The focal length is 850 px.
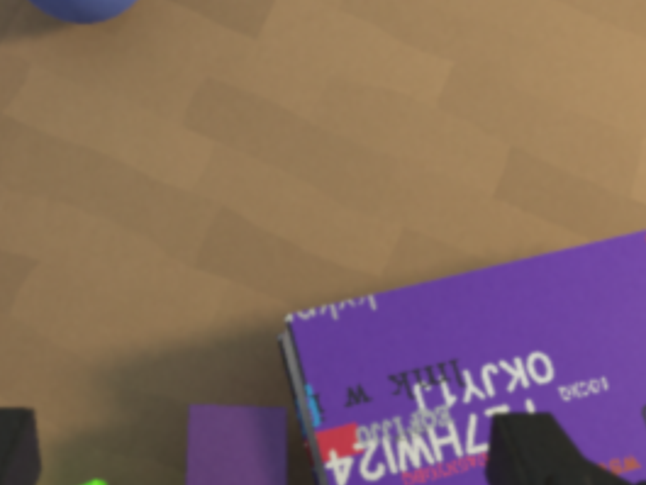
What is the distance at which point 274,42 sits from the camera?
346mm

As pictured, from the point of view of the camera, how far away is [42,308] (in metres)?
0.302

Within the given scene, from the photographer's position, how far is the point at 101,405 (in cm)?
29.5

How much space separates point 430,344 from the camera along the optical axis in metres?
0.281

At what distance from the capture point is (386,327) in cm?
28.1

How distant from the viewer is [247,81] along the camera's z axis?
0.339m

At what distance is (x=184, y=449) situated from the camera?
29.4cm

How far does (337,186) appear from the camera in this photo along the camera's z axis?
33.1cm

